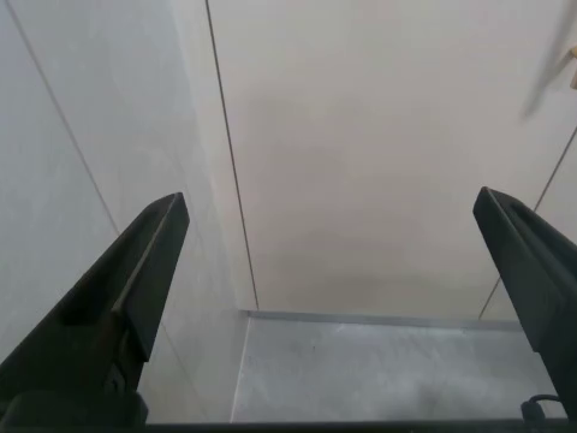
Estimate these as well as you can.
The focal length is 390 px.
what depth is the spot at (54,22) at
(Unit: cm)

19.7 centimeters

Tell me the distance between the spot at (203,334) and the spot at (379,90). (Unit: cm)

35.5 centimeters

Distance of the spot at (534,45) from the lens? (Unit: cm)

35.4 centimeters

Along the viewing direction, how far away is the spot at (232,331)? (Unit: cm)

65.7 centimeters

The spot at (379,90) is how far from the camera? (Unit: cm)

39.8 centimeters

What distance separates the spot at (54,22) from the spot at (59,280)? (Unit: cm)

13.1 centimeters

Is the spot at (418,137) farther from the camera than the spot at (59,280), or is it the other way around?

The spot at (418,137)

